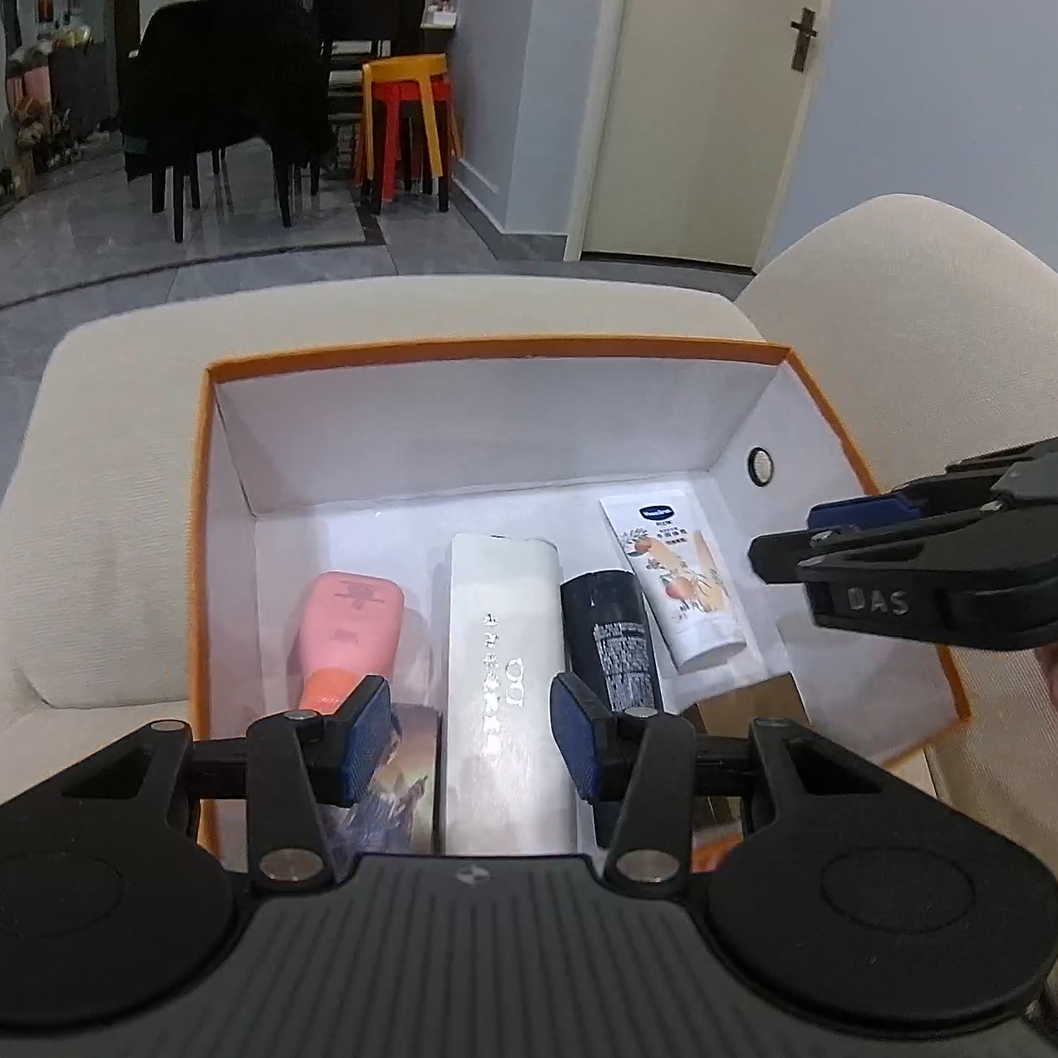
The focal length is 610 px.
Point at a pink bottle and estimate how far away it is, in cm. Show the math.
Location: (351, 631)
Opposite edges: (297, 636), (395, 653)
Apparent span = √((395 − 297)² + (653 − 636)²) = 99 px
True span ≈ 4.1 cm
Distance from the camera = focal length × true span ÷ apparent span = 610 × 4.1 ÷ 99 = 25.3 cm
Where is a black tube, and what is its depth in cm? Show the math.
Location: (612, 644)
Opposite edges: (568, 652), (651, 637)
Apparent span = √((651 − 568)² + (652 − 637)²) = 84 px
True span ≈ 4.1 cm
Distance from the camera = focal length × true span ÷ apparent span = 610 × 4.1 ÷ 84 = 29.8 cm
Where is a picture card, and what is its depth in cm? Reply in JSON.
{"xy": [400, 782], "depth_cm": 23.8}
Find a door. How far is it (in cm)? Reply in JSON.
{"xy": [706, 123], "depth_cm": 142.4}
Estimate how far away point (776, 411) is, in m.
0.303
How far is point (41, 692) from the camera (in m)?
0.295
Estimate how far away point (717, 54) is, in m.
1.238
